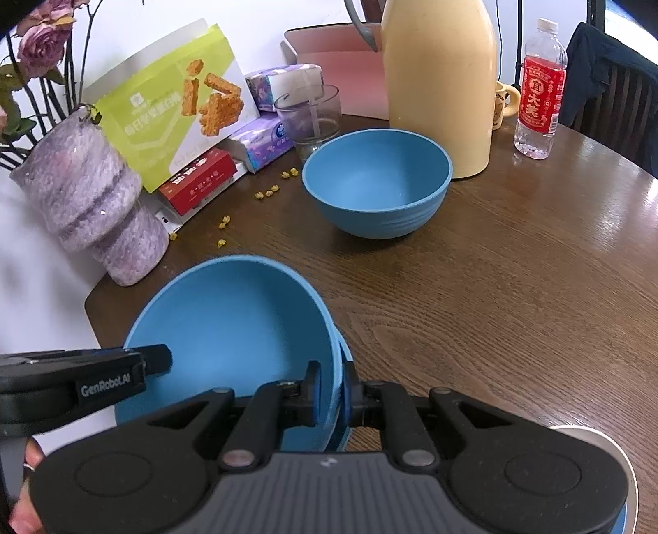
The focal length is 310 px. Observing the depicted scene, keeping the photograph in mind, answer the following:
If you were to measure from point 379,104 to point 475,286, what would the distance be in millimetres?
373

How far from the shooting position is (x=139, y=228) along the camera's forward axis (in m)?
0.33

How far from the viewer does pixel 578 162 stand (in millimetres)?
340

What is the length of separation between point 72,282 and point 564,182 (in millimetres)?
759

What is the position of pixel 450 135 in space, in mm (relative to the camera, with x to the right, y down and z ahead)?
(136, -183, 299)

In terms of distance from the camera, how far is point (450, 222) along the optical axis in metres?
0.32

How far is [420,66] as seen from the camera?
241 millimetres

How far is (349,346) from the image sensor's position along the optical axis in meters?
0.27

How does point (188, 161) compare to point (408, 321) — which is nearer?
point (408, 321)

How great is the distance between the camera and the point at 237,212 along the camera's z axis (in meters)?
0.39

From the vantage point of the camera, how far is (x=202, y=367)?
186 mm

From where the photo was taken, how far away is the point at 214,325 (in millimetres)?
188

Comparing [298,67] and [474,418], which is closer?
[474,418]

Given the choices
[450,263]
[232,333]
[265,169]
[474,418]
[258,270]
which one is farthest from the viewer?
[265,169]

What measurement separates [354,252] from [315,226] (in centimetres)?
6.2

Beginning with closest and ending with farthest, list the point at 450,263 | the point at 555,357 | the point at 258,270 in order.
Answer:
the point at 258,270, the point at 555,357, the point at 450,263

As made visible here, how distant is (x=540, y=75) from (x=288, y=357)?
17.31 inches

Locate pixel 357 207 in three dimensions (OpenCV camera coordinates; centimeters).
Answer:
(2.8, -9.9, 33.9)

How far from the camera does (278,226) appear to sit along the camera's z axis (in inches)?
14.18

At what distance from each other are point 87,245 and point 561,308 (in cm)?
51.5

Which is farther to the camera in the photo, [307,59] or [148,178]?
[307,59]

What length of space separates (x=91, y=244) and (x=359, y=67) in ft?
1.63

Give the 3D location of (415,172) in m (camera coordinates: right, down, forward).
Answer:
(0.095, -0.140, 0.322)
